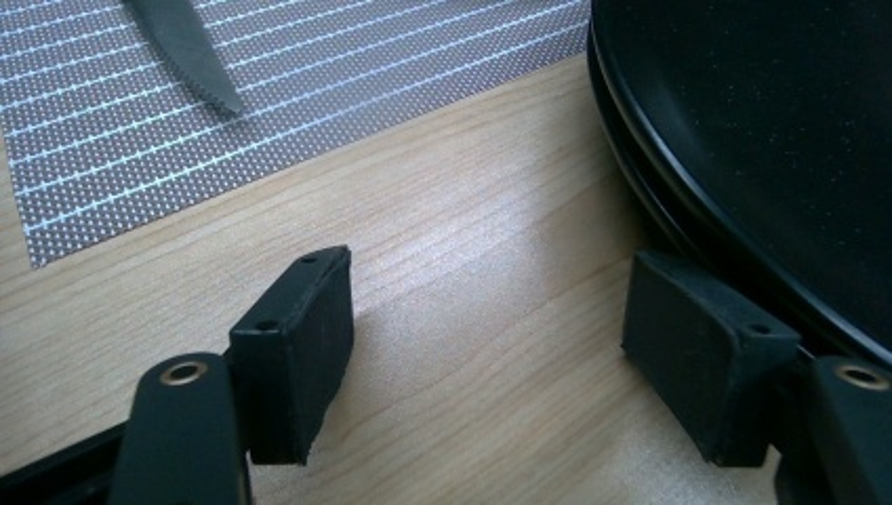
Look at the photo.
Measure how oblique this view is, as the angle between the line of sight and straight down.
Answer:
~31 deg
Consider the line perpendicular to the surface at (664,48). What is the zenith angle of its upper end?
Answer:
~24 deg
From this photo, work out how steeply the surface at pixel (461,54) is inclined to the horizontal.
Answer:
~0 deg
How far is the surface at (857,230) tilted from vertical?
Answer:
~87 deg
